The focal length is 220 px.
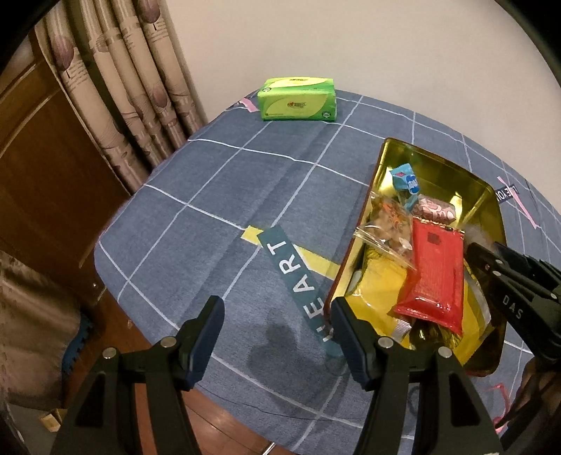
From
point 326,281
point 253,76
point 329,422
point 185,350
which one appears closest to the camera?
point 185,350

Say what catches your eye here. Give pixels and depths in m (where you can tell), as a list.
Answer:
- gold tin tray (491, 210)
- green tissue pack (298, 100): 0.301 m
- blue checked tablecloth (217, 196): 0.262 m
- curtains (116, 88)
- red packet (433, 273): 0.133 m

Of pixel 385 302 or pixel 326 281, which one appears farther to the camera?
pixel 326 281

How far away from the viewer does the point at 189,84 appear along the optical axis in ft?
1.99

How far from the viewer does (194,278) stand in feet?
0.68

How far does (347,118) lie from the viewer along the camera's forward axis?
32.9 cm

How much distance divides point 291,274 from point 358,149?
0.21m

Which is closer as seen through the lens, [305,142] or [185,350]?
[185,350]

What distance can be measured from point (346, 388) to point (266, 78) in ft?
2.21

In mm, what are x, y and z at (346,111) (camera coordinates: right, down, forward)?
(135, -250, 344)

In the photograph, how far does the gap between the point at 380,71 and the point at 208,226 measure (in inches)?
18.56

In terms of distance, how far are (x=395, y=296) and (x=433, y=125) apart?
1.366 feet

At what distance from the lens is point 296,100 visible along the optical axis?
0.30 m

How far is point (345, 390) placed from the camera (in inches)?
5.51

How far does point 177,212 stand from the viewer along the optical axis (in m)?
0.26

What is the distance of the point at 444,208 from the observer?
17.9 centimetres

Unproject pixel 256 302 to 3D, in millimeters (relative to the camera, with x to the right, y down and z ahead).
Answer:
(-18, 56, 188)

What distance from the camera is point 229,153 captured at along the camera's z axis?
1.012 feet
